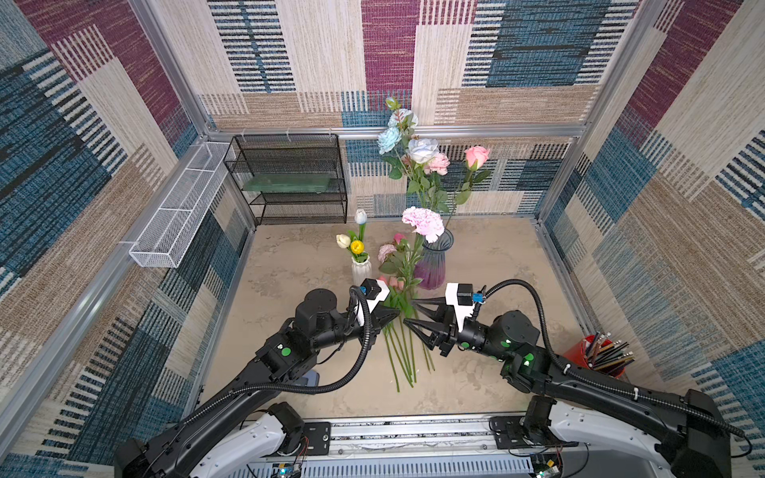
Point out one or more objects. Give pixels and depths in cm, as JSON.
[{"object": "pale white tulip back", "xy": [360, 216], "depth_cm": 81.4}, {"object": "yellow tulip", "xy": [357, 247], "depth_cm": 73.7}, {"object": "green pad on shelf", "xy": [258, 182], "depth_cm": 100.1}, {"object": "black mesh shelf rack", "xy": [281, 177], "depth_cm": 108.8}]
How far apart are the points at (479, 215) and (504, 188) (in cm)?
15.4
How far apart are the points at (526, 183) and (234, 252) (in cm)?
114.0
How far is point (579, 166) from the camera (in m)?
1.03
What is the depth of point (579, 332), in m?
0.95
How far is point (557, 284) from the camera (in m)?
1.04
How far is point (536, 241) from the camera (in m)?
1.16
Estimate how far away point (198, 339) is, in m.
0.91
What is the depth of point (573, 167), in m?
1.06
